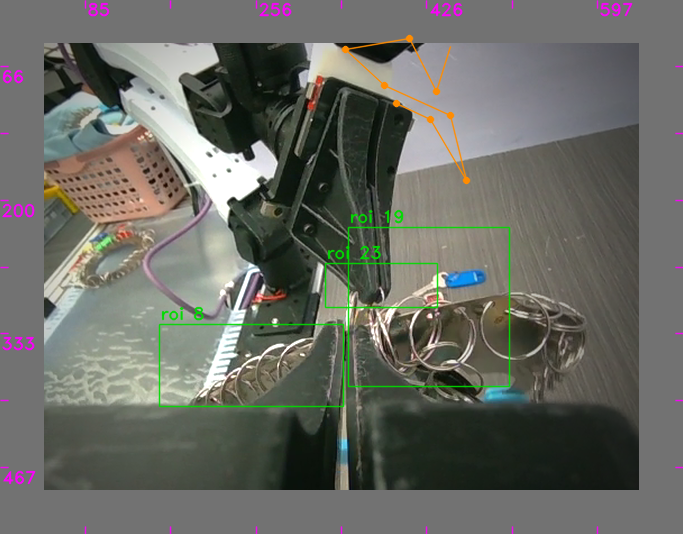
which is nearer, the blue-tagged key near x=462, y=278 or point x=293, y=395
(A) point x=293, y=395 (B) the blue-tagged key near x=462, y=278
A
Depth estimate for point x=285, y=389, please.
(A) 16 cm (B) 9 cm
B
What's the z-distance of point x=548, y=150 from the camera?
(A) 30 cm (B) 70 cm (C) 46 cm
B
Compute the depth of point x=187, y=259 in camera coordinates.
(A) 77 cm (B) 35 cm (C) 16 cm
A
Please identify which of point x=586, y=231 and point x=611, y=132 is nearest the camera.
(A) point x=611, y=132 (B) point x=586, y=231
B
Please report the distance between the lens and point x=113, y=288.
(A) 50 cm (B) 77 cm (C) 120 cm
B
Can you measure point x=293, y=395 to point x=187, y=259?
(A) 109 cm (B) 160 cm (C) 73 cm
C
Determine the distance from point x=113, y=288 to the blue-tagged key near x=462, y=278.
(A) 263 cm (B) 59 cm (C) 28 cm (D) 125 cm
B
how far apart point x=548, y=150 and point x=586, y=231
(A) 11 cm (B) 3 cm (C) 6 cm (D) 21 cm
D
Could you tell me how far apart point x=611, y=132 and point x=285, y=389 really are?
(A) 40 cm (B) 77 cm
B
